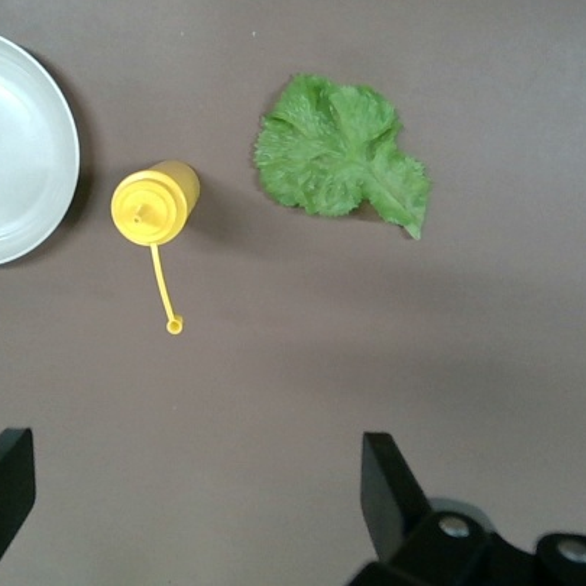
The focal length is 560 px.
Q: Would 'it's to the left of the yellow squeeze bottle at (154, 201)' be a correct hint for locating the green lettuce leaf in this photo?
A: no
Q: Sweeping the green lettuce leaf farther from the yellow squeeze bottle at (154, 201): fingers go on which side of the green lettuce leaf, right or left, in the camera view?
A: left
